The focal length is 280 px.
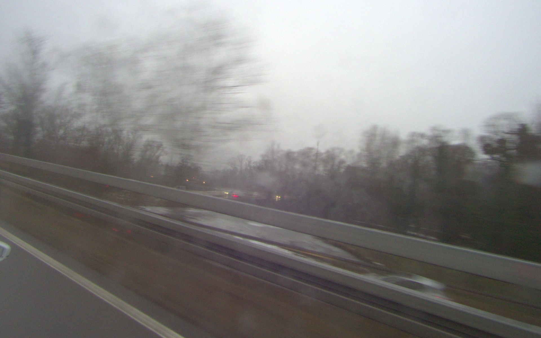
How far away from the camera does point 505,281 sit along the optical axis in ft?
96.5

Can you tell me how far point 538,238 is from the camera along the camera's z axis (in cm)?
3090

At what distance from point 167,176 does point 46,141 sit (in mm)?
11828

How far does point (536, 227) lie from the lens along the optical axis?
29.7 meters

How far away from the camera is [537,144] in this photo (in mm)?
29448

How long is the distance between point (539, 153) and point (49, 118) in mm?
42197

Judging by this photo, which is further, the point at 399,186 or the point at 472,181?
the point at 399,186

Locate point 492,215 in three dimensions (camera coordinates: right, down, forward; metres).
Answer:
(26.44, 4.50, 33.31)

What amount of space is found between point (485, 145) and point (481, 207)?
10.5 m

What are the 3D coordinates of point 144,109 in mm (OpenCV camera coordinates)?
(-5891, -3013, 12892)

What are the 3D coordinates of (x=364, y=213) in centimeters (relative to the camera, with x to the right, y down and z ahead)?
(2062, 785, 6192)

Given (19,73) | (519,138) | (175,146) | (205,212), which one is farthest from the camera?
(519,138)

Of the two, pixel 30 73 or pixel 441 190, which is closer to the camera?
pixel 30 73

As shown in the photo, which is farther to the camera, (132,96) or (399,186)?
(399,186)

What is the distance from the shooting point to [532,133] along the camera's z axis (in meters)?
29.4

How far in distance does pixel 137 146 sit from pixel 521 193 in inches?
1718

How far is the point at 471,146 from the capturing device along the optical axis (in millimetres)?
37228

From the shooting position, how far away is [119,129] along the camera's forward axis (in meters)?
12.0

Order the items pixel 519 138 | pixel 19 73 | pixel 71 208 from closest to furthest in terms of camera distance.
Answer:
1. pixel 71 208
2. pixel 19 73
3. pixel 519 138

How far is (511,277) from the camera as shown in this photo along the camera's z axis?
3261 cm

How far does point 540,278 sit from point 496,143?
49.7 ft

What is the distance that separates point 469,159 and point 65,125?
151ft

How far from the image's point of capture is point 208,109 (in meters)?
10.5
